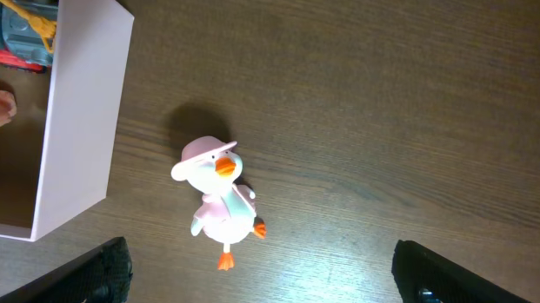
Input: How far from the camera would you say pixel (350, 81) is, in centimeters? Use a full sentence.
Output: The estimated depth of pixel (350, 81) from the camera is 30.0 cm.
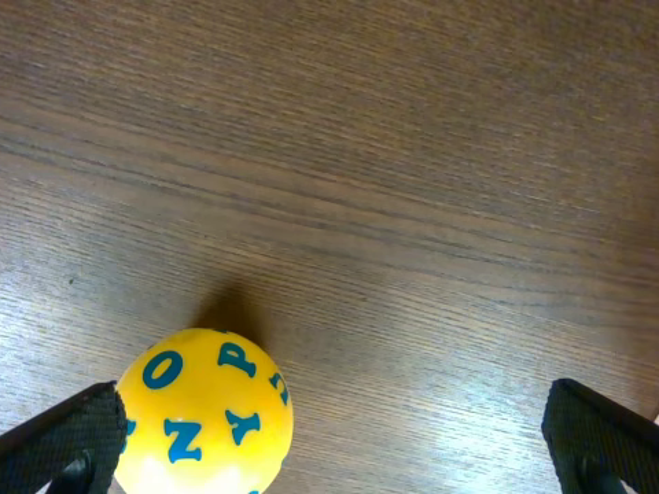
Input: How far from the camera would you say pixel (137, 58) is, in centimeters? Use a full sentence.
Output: The estimated depth of pixel (137, 58) from the camera is 15.8 cm.
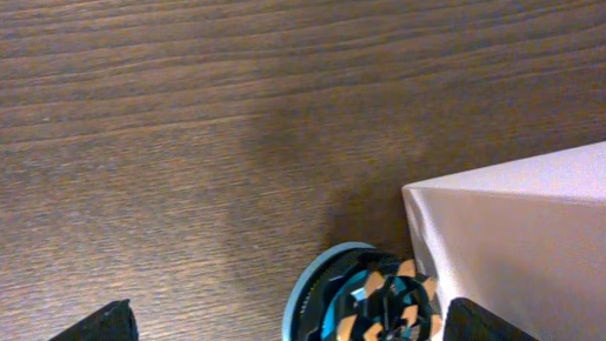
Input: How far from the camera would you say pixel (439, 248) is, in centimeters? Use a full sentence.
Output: The estimated depth of pixel (439, 248) from the camera is 12.6 cm.
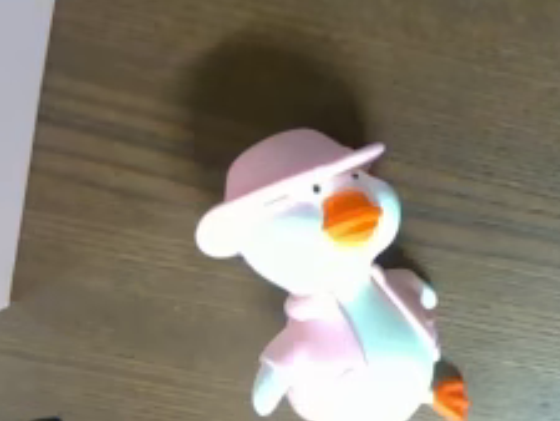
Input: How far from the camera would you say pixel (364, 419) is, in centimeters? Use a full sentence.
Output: The estimated depth of pixel (364, 419) from the camera is 26.4 cm.
